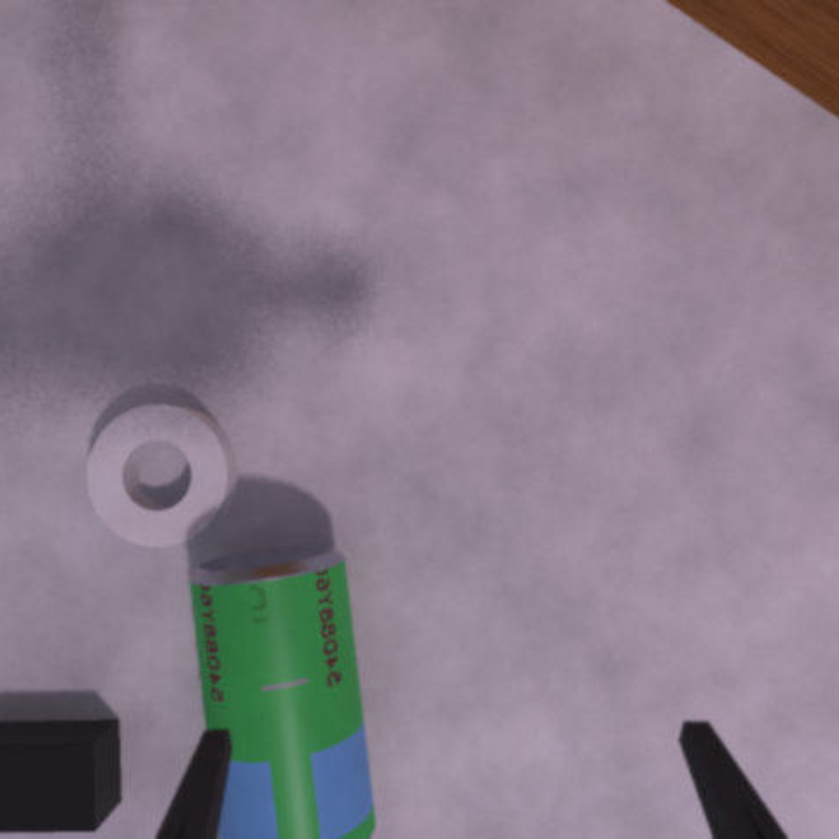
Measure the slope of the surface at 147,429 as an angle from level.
about 0°
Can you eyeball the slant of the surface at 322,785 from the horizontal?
about 33°
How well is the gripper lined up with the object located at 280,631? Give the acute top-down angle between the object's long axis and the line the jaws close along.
about 84°
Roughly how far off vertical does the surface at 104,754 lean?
about 0°
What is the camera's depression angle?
about 88°
